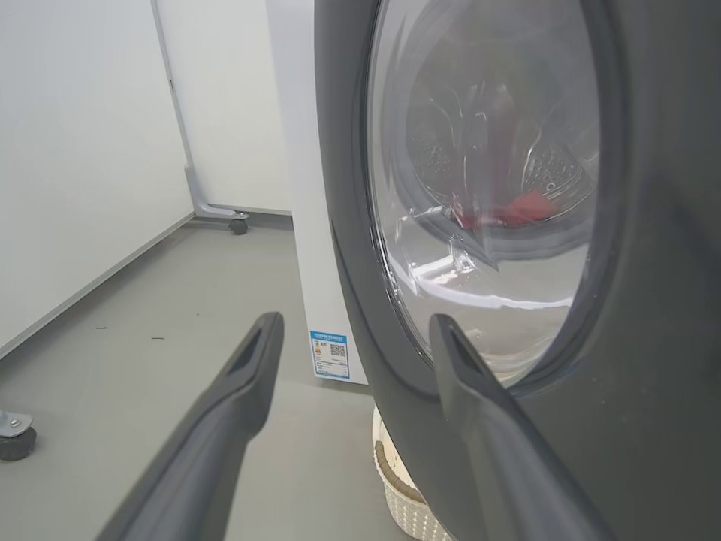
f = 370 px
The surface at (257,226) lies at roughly 137.5 cm from the camera.
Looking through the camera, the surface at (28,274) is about 74.1 cm away.
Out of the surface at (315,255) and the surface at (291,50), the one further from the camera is the surface at (315,255).
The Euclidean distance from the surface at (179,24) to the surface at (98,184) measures 52.6 cm.
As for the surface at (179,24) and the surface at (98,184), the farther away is the surface at (179,24).
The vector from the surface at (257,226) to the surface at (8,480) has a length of 99.4 cm.
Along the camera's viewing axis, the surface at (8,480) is 52.4 cm out.
